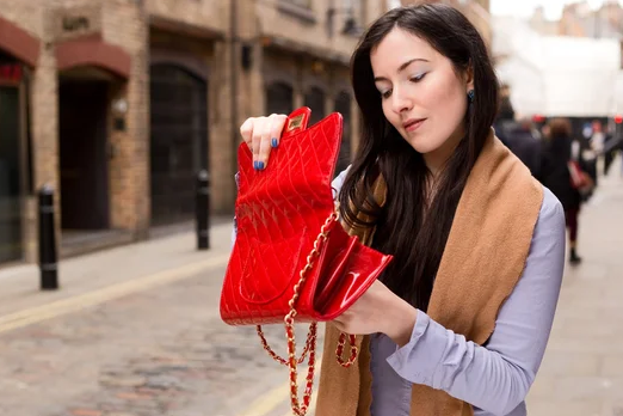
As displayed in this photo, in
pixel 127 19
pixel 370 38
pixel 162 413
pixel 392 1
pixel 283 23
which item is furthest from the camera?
pixel 392 1

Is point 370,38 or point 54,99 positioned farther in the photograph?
point 54,99

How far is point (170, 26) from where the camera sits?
17.3 metres

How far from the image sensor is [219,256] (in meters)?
13.8

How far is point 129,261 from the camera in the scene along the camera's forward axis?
13463 millimetres

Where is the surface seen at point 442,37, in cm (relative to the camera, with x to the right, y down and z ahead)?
(22, -29, 174)

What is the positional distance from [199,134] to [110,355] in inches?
487

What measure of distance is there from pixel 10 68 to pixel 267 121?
38.2ft

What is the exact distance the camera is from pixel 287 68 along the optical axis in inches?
925

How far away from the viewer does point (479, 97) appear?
1.82m

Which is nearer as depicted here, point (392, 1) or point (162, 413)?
point (162, 413)

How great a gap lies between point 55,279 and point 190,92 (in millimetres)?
8940

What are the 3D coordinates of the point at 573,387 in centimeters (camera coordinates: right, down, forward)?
(164, 112, 646)

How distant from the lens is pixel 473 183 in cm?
180

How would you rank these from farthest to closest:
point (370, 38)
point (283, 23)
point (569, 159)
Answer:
1. point (283, 23)
2. point (569, 159)
3. point (370, 38)

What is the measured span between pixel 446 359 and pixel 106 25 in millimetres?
13854

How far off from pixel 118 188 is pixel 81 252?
6.28ft

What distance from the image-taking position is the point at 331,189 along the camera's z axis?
4.91ft

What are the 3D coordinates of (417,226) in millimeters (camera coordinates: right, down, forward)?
(194, 34, 1902)

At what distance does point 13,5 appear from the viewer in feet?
41.2

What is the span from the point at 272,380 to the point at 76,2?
28.2 ft

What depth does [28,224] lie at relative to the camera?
13.2m
